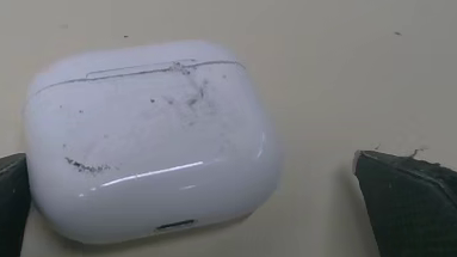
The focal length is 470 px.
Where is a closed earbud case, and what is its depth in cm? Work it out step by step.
Location: (149, 136)
Edges: (28, 160), (269, 119)
Apparent size = √((269 - 28)² + (160 - 119)²) = 244 px
Physical size ≈ 4.8 cm
Depth = focal length · physical size / apparent size = 470 · 4.8 / 244 = 9.2 cm
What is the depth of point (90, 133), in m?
0.088
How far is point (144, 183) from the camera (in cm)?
8.4
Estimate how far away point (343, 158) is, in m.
0.111
